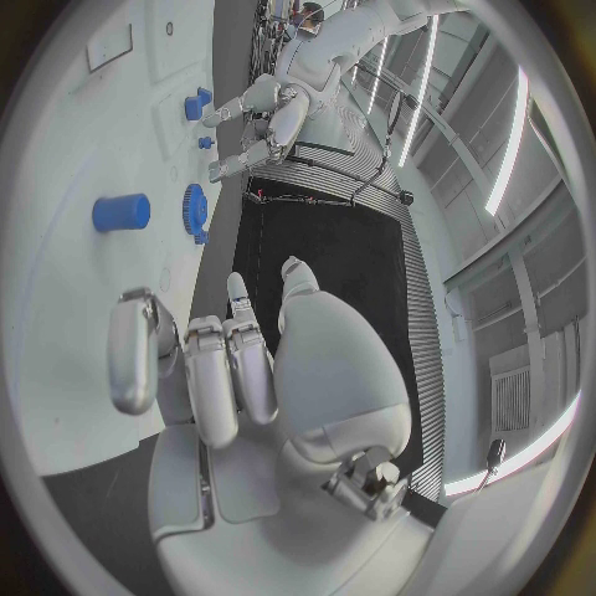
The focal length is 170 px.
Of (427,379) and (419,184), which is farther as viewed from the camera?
(419,184)

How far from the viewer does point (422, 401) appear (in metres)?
1.08

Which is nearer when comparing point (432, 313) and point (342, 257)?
point (342, 257)

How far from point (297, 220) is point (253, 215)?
0.942 ft

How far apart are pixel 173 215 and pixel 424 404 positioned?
5.842 feet

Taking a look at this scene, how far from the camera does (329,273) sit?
1066 millimetres

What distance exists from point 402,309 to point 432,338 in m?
0.51

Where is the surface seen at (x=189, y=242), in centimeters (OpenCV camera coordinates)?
(-15.8, -6.7, 22.3)

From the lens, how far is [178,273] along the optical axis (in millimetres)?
198

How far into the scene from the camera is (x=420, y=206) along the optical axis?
71.76 inches

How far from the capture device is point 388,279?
47.14 inches

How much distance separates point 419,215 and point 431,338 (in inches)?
52.32

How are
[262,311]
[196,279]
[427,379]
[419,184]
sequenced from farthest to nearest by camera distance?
[419,184] > [427,379] > [262,311] > [196,279]

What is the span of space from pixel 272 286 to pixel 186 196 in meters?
0.79

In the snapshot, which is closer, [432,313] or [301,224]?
[301,224]

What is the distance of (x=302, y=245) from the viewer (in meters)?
1.06

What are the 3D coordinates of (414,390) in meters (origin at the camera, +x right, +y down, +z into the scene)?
(0.957, 0.589, 1.039)

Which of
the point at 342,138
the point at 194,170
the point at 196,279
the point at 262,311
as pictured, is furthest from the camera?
the point at 262,311

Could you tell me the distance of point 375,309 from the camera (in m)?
1.12

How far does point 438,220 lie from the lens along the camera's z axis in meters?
1.88

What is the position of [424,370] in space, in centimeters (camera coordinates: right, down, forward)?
(115.7, 51.8, 115.4)

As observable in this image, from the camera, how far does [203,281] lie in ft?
1.03

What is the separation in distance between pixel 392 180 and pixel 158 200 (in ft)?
8.28
